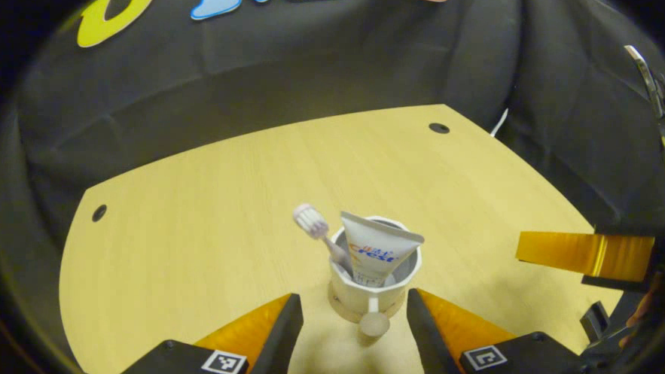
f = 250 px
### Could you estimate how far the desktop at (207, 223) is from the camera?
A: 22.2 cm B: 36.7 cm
B

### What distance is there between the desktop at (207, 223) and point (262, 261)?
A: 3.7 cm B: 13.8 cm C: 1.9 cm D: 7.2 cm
B

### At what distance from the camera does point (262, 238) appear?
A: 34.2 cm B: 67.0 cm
A

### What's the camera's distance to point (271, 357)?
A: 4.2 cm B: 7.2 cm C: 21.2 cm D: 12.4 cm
B

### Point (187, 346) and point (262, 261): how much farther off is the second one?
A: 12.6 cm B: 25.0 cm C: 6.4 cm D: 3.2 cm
B

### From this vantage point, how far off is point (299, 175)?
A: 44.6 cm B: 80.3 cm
A

